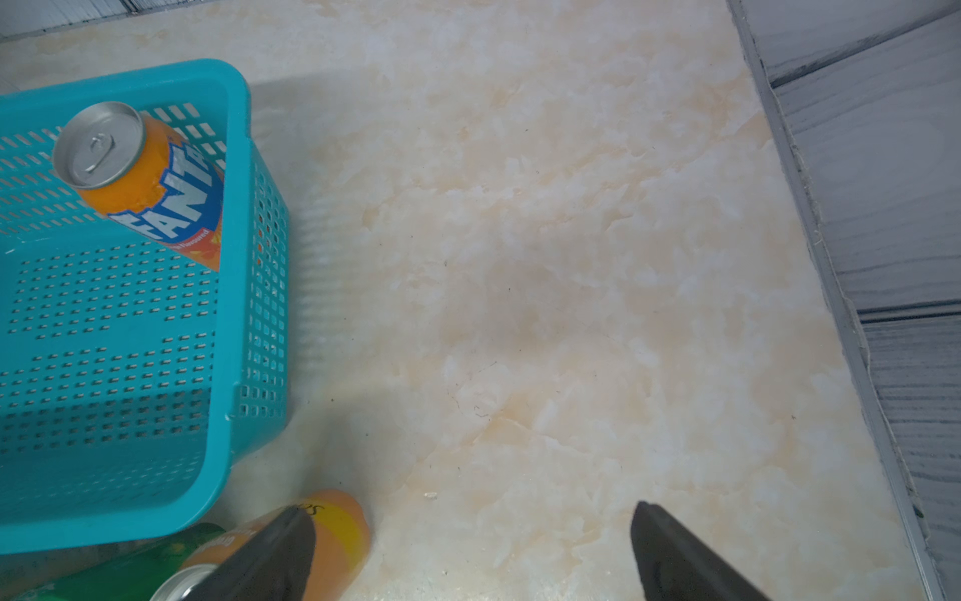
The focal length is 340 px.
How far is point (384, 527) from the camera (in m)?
0.246
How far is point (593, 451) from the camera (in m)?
0.244
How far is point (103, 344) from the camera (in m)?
0.294
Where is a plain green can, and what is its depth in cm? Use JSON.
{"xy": [125, 579], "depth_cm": 18.2}
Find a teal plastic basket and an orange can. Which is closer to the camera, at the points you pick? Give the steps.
Teal plastic basket: at (145, 345), depth ≈ 29.0 cm
Orange can: at (141, 176), depth ≈ 19.2 cm
Comparison: 19.2 < 29.0
Answer: orange can
